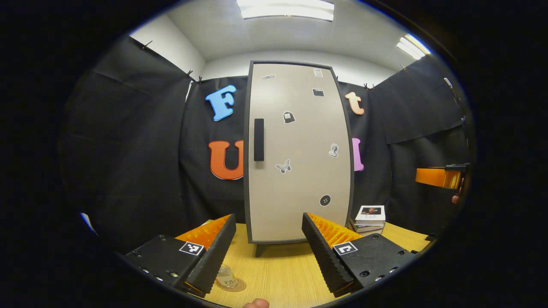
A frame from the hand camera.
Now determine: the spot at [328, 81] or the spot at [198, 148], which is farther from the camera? Probably the spot at [198, 148].
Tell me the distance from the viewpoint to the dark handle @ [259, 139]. About 429 millimeters from the camera.
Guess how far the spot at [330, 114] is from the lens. The camera is 456 millimeters from the spot at [330, 114].
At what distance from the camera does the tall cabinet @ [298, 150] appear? 440 millimeters or so.
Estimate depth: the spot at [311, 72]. I'd estimate 476 millimeters.
